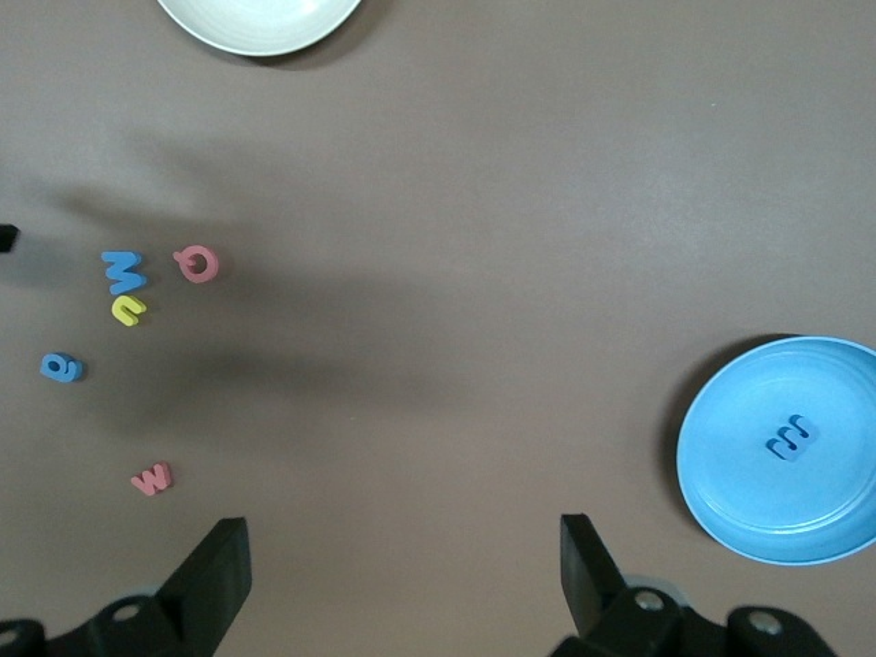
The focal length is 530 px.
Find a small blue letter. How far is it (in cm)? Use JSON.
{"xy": [63, 366], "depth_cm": 48.2}
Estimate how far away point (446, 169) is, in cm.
43.7
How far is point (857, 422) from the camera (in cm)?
43.8
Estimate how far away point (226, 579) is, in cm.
13.3
